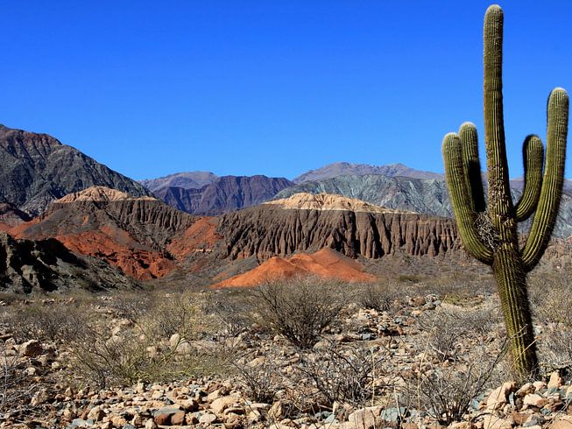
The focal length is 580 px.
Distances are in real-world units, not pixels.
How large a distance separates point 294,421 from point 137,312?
1336 cm

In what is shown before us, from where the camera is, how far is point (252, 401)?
625 centimetres

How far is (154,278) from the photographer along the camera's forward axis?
65.9 meters

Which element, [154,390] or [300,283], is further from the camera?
[300,283]

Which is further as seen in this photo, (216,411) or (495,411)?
(216,411)

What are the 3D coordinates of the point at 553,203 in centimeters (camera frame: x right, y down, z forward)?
(326, -13, 715)

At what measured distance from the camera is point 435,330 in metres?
9.27

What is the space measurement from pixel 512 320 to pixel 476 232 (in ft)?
3.67

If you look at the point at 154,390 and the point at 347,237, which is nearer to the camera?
the point at 154,390

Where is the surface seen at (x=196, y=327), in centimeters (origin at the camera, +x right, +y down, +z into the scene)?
(-202, 255, 1310)

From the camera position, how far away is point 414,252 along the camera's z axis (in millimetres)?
67513

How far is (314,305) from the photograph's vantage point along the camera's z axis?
11.8 metres

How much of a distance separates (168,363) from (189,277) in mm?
56231

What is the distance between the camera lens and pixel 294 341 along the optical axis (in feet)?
36.5

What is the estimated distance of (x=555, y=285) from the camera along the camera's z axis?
14.9 metres

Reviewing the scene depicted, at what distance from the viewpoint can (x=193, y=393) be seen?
6976 millimetres

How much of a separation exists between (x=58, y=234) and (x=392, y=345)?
243 feet

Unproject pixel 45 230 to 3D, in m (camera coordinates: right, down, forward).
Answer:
(-32.74, 2.23, 79.12)

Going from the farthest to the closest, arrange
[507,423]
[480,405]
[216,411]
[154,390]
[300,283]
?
[300,283]
[154,390]
[216,411]
[480,405]
[507,423]

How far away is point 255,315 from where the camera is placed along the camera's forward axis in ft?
45.7

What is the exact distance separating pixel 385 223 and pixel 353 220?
4.03 meters

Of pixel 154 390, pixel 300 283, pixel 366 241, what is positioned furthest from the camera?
pixel 366 241

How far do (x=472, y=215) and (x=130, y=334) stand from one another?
7.58m
